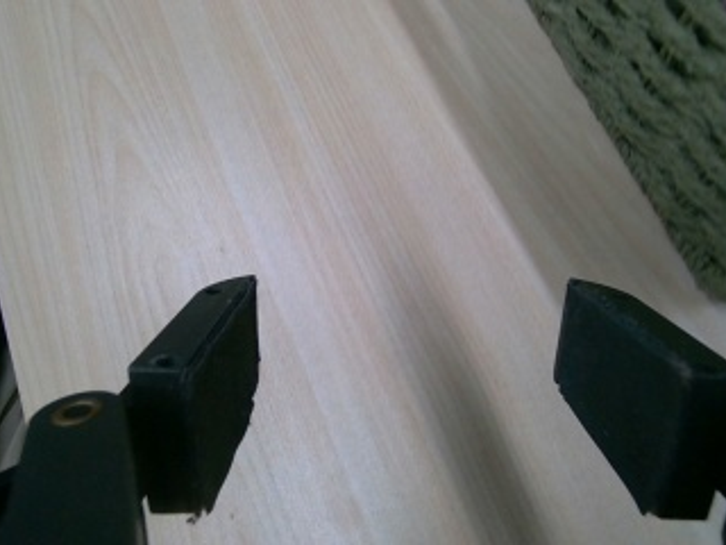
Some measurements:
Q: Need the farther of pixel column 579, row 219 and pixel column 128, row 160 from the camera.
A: pixel column 128, row 160
